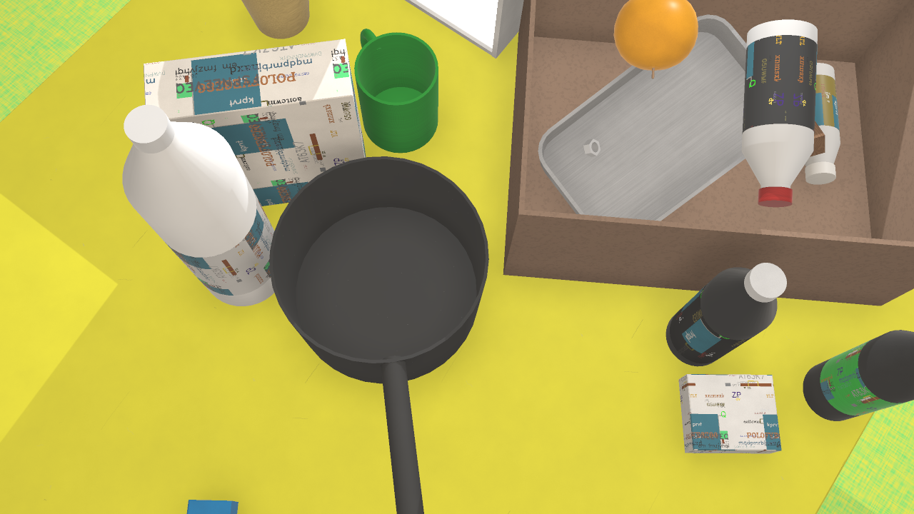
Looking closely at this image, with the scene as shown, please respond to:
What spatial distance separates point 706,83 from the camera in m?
0.860

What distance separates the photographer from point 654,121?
86.7cm

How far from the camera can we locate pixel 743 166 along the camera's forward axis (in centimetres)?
90.7

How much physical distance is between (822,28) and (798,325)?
330mm

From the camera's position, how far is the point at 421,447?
80.2 cm

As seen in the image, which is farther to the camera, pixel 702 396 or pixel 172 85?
pixel 702 396

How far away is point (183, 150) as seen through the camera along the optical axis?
1.941 ft

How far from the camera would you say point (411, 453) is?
2.213ft

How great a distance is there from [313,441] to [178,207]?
296 mm

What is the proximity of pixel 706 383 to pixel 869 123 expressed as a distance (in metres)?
0.365

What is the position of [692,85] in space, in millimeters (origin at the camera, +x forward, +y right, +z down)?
(862, 249, -182)

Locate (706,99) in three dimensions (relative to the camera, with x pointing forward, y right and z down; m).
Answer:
(0.860, 0.263, -0.166)

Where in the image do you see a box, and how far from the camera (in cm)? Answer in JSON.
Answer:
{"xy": [729, 414], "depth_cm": 78.9}

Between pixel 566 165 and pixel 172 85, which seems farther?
pixel 566 165

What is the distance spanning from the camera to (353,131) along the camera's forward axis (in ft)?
2.483

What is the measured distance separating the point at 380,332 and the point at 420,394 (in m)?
0.075

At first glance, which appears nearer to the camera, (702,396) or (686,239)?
(686,239)

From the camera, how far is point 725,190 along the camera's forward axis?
2.944 feet
